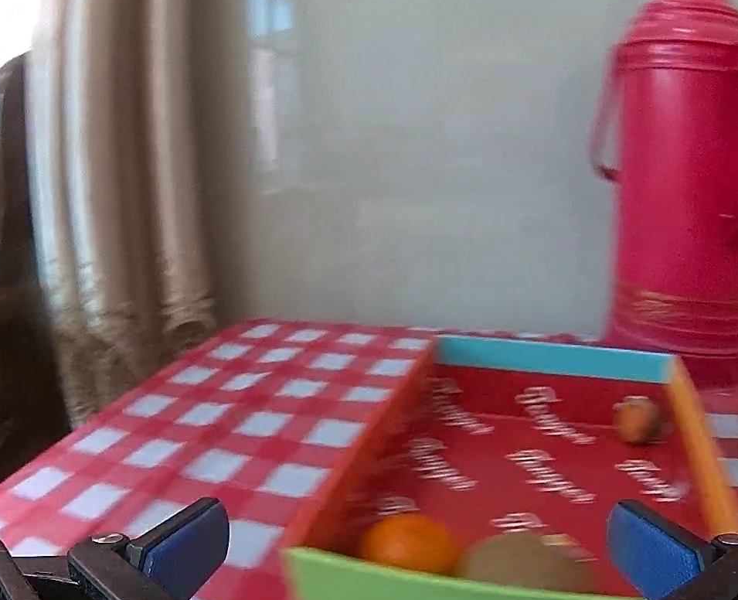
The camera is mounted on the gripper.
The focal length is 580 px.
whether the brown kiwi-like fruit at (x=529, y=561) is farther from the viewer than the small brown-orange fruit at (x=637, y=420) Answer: no
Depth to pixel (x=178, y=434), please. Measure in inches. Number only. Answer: 15.6
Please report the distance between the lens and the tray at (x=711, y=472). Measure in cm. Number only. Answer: 21.7
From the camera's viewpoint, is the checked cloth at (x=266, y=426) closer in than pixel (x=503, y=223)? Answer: yes
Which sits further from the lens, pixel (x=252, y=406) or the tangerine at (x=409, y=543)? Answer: pixel (x=252, y=406)
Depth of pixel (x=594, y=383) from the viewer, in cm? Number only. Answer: 36.8
